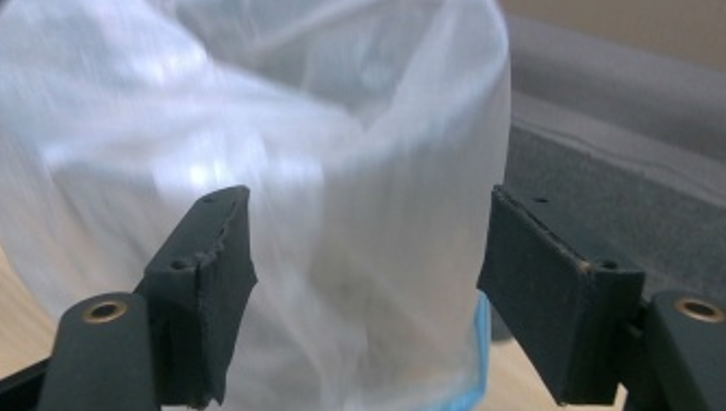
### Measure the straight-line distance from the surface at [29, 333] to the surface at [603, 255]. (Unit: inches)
In the real scene, the surface at [29, 333] and the surface at [603, 255] are separated by 16.6 inches, point to point.

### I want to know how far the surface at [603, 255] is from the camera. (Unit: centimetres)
The z-distance from the camera to the surface at [603, 255] is 7.5 centimetres.

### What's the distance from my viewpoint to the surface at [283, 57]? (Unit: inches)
Relative to the camera, the surface at [283, 57] sits at a depth of 10.7 inches.

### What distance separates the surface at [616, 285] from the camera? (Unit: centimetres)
The surface at [616, 285] has a depth from the camera of 7.2 centimetres.

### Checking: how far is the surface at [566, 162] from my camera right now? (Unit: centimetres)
The distance from the camera to the surface at [566, 162] is 148.7 centimetres.

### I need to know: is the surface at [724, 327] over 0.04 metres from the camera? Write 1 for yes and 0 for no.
1

